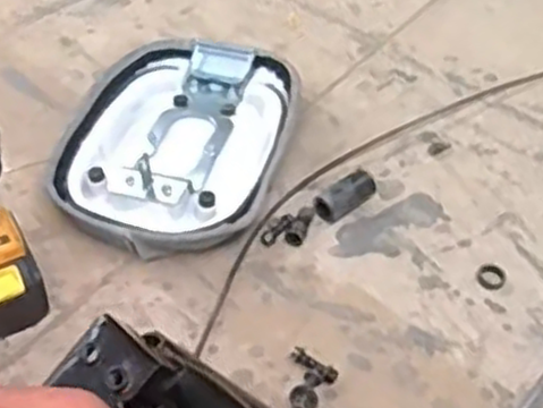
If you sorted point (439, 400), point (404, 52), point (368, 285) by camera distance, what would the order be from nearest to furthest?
point (439, 400) → point (368, 285) → point (404, 52)

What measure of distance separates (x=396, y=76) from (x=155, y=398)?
3.110 ft

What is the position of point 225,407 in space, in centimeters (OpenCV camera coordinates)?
(-1.7, 7.3, 30.6)

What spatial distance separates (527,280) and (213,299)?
339 millimetres

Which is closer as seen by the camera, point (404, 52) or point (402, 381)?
point (402, 381)

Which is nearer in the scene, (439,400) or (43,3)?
(439,400)

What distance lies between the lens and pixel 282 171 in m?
1.044

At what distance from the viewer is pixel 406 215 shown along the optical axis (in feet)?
3.281

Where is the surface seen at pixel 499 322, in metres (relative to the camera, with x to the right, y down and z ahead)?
(0.232, 0.120, 0.898)

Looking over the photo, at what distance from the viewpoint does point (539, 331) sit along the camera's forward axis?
89.3 centimetres

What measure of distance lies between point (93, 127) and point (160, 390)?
2.606ft

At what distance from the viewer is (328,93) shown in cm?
116.8

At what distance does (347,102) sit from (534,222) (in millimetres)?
299

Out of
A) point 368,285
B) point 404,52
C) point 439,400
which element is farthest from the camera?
point 404,52

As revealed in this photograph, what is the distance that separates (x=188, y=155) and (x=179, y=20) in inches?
14.12

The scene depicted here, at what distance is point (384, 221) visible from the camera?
3.258ft

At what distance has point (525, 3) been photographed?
1.329 m

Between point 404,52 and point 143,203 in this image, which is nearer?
point 143,203

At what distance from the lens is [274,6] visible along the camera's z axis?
1.338 metres

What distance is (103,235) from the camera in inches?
36.96

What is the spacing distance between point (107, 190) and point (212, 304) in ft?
0.671

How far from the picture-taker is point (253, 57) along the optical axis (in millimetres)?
1155

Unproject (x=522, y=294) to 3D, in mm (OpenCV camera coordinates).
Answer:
(264, 94, 926)
